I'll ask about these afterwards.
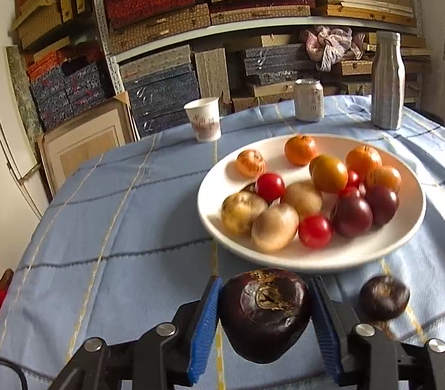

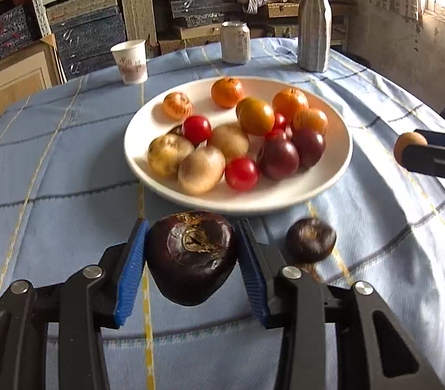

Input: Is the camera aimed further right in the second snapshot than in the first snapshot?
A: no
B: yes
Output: B
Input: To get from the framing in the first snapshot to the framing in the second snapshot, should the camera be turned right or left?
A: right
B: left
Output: A
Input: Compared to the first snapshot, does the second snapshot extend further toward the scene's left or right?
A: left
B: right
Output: B
